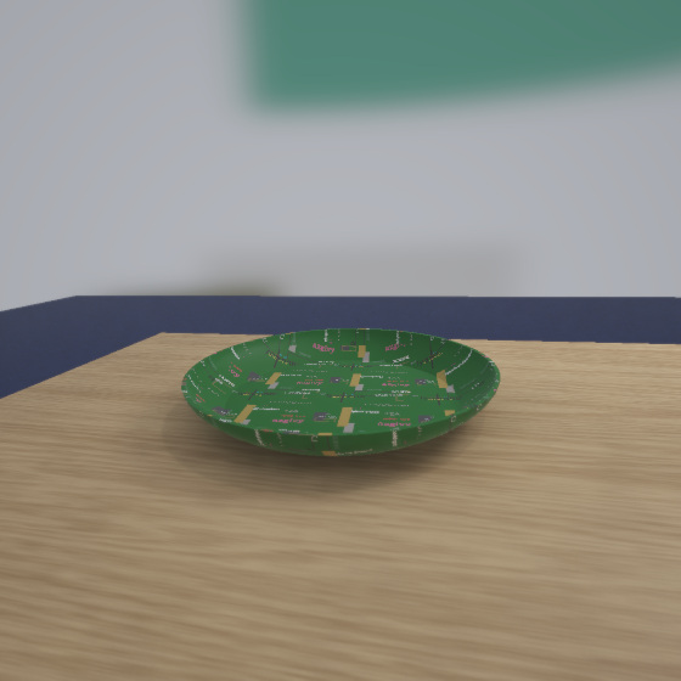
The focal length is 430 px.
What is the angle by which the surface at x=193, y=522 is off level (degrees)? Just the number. 0
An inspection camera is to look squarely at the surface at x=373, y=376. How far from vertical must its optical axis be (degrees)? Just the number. 0
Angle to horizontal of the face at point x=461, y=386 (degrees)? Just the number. 35
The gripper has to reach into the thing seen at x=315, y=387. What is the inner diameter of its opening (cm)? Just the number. 21
